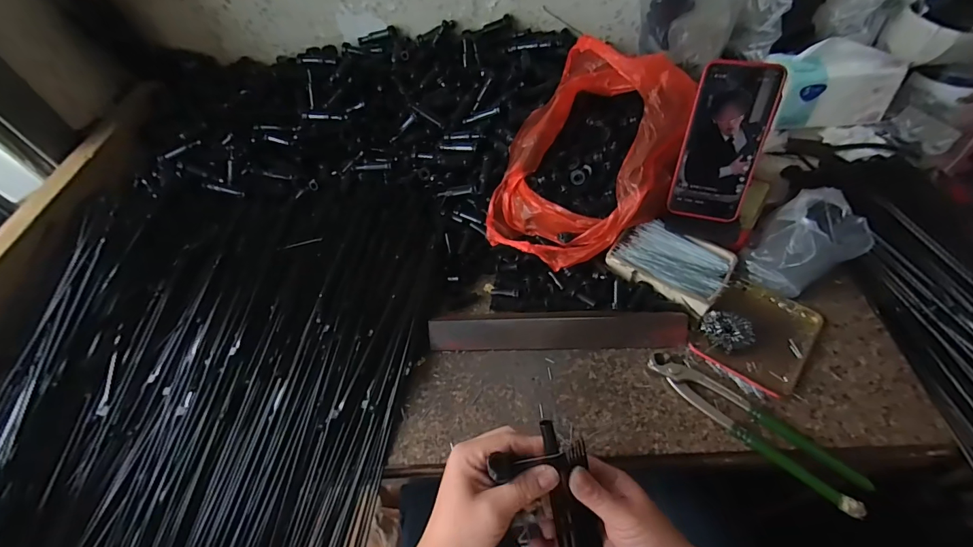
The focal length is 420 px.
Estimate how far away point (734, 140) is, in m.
0.452
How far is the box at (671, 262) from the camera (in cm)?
49.2
